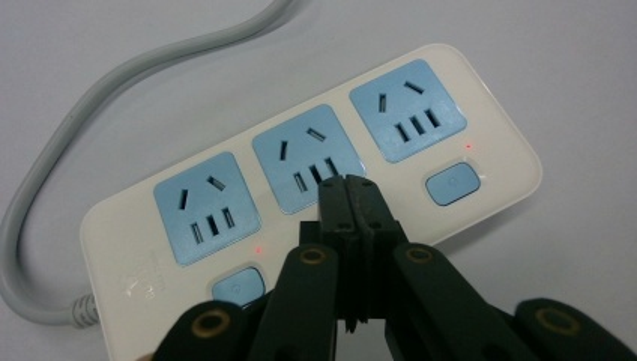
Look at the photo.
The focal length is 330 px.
**Compute the depth of the spot at pixel 164,68 in camera coordinates.
(1) 0.178 m
(2) 0.068 m
(3) 0.042 m
(4) 0.110 m**
(1) 0.178 m

**Is the spot at pixel 328,322 nearer the camera than the spot at pixel 138,233, or is it the reverse?
(1) the spot at pixel 328,322
(2) the spot at pixel 138,233**
(1) the spot at pixel 328,322

**Work out how far the spot at pixel 407,254 is from the camera's viewpoint.
(1) 0.042 m
(2) 0.070 m**
(2) 0.070 m

**If you measured from the camera, would the spot at pixel 53,124 or the spot at pixel 451,56 be closer?
(1) the spot at pixel 53,124
(2) the spot at pixel 451,56**
(2) the spot at pixel 451,56

**The spot at pixel 529,221 — depth?
(1) 0.139 m
(2) 0.303 m**
(1) 0.139 m

